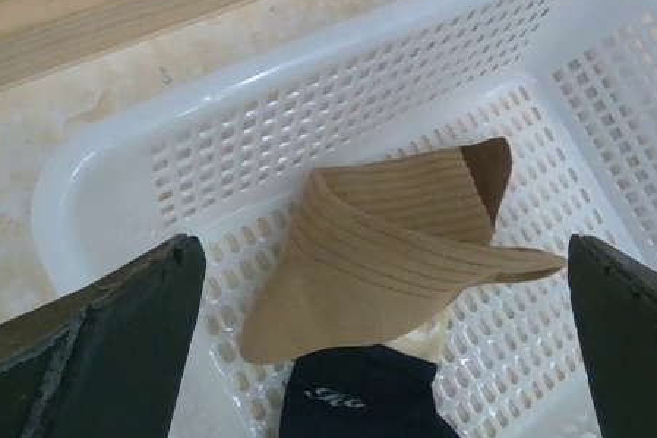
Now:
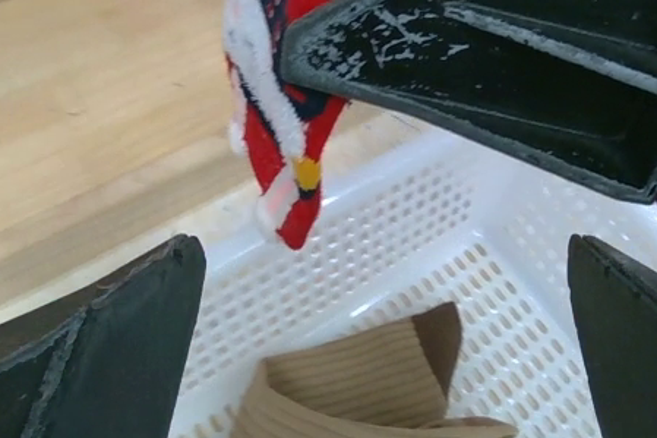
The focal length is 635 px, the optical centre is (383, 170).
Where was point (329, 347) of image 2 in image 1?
[380, 167]
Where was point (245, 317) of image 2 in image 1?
[315, 121]
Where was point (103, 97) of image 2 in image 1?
out of view
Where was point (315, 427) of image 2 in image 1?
[387, 236]
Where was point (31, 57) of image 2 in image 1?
out of view
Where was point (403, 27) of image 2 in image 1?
out of view
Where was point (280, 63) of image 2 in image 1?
moved
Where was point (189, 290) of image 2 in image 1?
on the gripper
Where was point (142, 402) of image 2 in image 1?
on the gripper
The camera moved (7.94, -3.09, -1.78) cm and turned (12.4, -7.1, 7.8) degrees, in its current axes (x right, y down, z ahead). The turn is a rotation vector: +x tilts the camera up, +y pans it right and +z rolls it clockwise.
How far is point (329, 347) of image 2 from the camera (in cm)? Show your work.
In image 1: (380, 167)
Lens distortion: small
With the camera's turn undone = (380, 167) rotated by (-12.4, 7.1, -7.8) degrees = (469, 302)
Disparity in x = 469 − 329 = 140 px
Pixels from centre = 469 − 383 = 86 px
Depth = (focal length × move right − pixels from centre × move ahead) ÷ disparity = (635 × 7.94 − 86 × (-1.78)) ÷ 140 = (5041.9 − (-153.08)) ÷ 140 = 5194.98 ÷ 140 = 37.1 cm
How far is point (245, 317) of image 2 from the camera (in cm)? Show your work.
In image 1: (315, 121)
Lens distortion: small
With the camera's turn undone = (315, 121) rotated by (-12.4, 7.1, -7.8) degrees = (397, 263)
Disparity in x = 397 − 245 = 152 px
Pixels from centre = 397 − 383 = 14 px
Depth = (focal length × move right − pixels from centre × move ahead) ÷ disparity = (635 × 7.94 − 14 × (-1.78)) ÷ 152 = (5041.9 − (-24.92)) ÷ 152 = 5066.82 ÷ 152 = 33.3 cm
